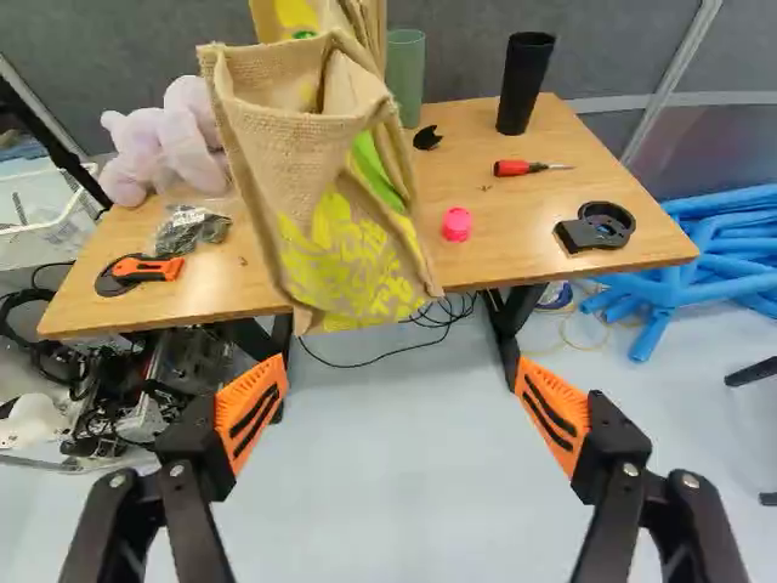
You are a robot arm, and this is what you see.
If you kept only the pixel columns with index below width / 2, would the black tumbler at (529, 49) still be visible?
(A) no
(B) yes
A
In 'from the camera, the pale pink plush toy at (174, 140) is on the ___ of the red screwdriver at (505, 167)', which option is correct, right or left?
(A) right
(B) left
B
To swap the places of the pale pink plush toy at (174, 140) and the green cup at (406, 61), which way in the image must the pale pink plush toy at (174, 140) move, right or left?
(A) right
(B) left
A
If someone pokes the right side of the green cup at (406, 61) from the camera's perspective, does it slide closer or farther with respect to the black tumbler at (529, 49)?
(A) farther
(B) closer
A
